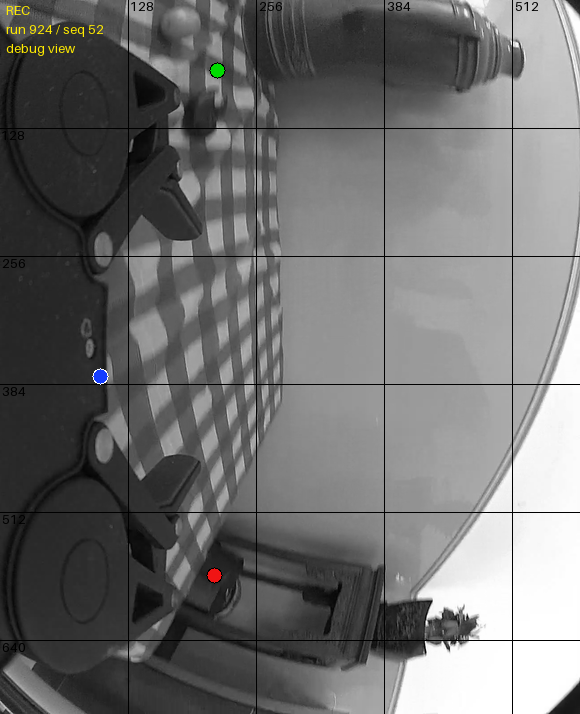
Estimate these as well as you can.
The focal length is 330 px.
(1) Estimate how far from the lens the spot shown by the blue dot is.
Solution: Approximately 5.7 cm
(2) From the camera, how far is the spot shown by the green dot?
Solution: Approximately 24.9 cm
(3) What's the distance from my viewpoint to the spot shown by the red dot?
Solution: Approximately 75.3 cm
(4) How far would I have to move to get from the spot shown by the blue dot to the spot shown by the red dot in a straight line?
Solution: Approximately 94.3 cm
